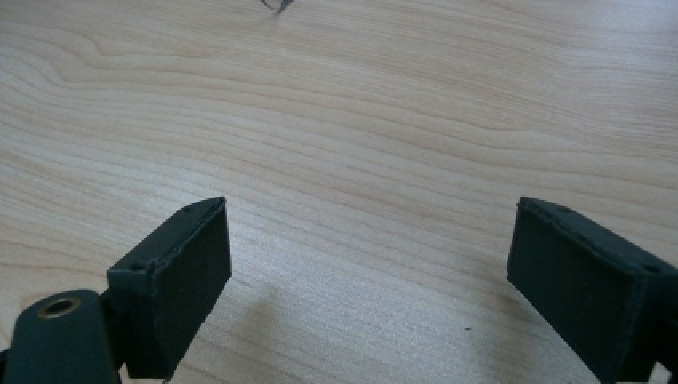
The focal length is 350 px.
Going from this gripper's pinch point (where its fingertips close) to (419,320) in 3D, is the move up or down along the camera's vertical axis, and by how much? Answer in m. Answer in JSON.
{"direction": "down", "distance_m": 0.032}

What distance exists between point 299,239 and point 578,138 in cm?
11.6

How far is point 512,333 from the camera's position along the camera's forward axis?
0.101 meters

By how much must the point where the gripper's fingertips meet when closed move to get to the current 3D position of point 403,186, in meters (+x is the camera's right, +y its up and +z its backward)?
(0.016, 0.009, -0.019)

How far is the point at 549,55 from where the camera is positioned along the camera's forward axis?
165 mm

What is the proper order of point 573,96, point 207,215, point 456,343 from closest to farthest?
point 207,215 < point 456,343 < point 573,96

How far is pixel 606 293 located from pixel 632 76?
138mm

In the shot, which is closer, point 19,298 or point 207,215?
point 207,215

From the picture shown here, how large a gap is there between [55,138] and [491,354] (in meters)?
0.201

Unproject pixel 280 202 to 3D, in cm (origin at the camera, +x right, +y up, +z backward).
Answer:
(-2.2, -0.4, -13.2)

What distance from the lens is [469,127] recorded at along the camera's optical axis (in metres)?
0.144

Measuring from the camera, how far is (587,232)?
0.232 ft

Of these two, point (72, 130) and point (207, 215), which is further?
point (72, 130)

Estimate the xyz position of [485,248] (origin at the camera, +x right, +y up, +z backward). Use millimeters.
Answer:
(49, -19, -115)

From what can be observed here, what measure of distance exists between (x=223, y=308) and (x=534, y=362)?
0.094 metres

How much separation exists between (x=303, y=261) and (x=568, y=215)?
0.255ft

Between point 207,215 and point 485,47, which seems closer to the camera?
point 207,215

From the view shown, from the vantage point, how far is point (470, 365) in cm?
9.7

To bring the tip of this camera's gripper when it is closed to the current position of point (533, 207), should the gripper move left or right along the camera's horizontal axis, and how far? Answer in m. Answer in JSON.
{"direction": "right", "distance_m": 0.039}

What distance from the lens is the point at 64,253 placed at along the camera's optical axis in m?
0.127

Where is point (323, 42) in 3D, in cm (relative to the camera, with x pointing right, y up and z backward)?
(-0.8, 8.0, -18.5)

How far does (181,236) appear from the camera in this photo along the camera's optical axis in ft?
0.230

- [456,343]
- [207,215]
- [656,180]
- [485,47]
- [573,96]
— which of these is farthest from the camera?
[485,47]

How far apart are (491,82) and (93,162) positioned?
0.181 metres

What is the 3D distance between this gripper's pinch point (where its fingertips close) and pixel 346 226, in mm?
14

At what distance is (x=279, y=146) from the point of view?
0.147m

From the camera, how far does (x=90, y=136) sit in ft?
0.527
